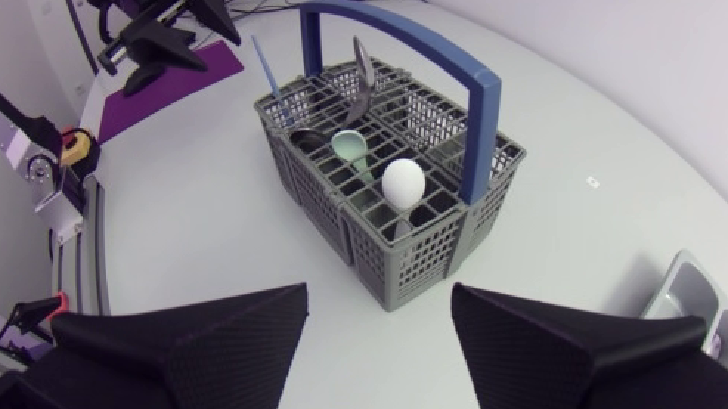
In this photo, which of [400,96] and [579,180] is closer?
[400,96]

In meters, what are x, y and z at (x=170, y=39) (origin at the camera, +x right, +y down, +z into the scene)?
(-0.148, -0.124, 0.201)

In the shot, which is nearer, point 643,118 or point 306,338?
point 306,338

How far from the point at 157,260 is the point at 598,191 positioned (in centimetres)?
56.8

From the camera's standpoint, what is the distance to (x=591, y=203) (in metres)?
0.36

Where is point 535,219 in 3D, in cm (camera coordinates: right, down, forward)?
(19.6, 1.7, 35.0)

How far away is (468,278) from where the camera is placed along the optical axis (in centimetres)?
31.3

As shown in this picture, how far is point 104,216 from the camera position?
1.297 ft

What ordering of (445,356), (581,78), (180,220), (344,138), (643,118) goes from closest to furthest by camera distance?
(344,138) → (445,356) → (180,220) → (643,118) → (581,78)

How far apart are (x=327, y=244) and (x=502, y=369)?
0.938ft

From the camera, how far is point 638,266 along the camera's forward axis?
29.4 cm

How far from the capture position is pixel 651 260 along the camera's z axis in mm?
296

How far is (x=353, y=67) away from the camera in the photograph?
0.35 meters

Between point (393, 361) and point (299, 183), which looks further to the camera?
point (299, 183)

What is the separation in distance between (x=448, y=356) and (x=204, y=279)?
25.8 centimetres

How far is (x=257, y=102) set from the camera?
12.27 inches

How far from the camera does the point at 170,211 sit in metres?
0.39

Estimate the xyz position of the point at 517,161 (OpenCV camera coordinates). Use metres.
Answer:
(0.120, -0.034, 0.243)

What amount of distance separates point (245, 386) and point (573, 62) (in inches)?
30.27

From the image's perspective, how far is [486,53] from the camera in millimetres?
613

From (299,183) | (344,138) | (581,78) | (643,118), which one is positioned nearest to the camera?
(344,138)

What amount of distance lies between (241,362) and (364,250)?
19.4cm

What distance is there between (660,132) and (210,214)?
0.78 m
